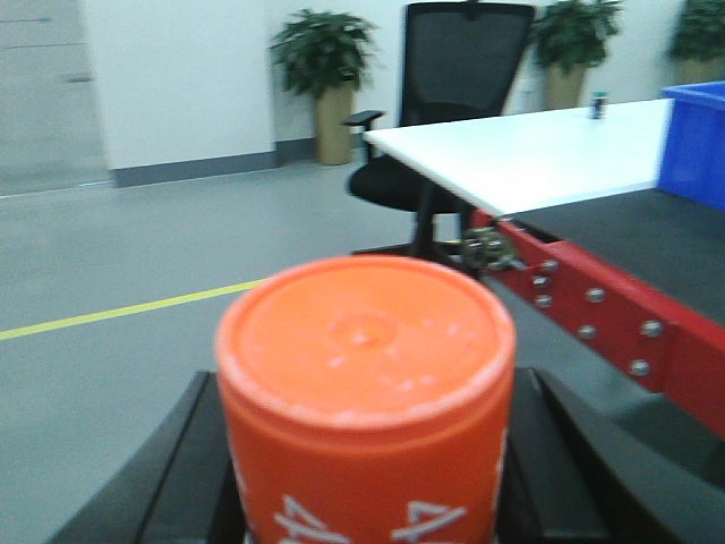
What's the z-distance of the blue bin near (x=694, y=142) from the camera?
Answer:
90.9 cm.
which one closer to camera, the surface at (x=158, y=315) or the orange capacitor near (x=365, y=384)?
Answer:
The orange capacitor near (x=365, y=384).
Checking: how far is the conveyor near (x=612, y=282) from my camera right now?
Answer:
71.9 cm.
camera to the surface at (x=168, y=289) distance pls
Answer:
295.5 cm.
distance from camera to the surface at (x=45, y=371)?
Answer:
230.7 cm.
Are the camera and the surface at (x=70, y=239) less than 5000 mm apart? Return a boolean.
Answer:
True
